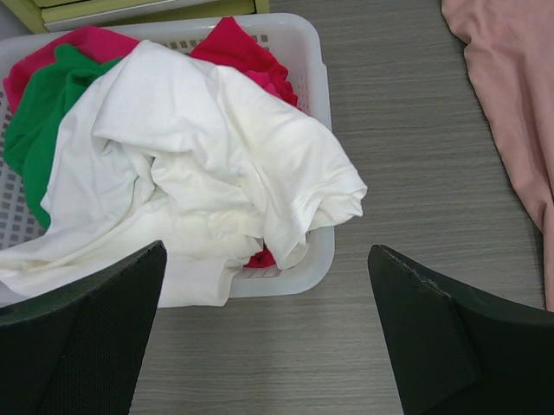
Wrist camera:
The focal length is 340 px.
Question: Which way should the white garment at (177, 153) slide to get closer to the centre of the photo, right or left?
a. right
b. left
Answer: a

Question: Would the pink cloth at (506, 34) be cut away before the middle if you cropped the photo bit by bit from its right side?
a. no
b. yes
Answer: b

